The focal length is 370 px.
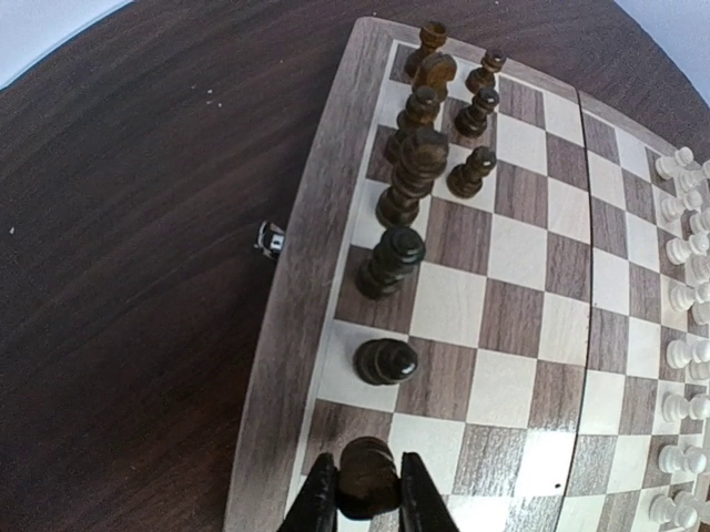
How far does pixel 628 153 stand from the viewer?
7.42 inches

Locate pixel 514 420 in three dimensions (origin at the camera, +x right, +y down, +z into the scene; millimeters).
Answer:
(62, 60, 140)

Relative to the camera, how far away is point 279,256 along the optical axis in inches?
5.67

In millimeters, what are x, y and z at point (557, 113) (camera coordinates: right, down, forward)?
(112, -95, 184)

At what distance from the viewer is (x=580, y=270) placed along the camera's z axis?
0.528 ft

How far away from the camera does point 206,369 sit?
15.1 centimetres

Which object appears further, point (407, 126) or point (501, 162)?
point (501, 162)

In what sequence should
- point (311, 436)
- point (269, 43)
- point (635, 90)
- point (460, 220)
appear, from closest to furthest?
point (311, 436)
point (460, 220)
point (269, 43)
point (635, 90)

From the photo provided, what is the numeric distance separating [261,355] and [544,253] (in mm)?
131

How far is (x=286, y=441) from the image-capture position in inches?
5.00

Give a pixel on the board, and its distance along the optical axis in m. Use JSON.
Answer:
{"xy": [291, 333], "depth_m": 0.137}

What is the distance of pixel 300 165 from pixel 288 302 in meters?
0.08

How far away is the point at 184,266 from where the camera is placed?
0.525ft

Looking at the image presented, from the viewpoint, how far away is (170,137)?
0.17 m

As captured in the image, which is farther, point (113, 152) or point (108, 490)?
point (113, 152)

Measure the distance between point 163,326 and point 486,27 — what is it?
11.49 inches

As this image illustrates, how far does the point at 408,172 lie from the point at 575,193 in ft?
0.38

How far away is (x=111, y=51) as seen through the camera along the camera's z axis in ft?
0.60
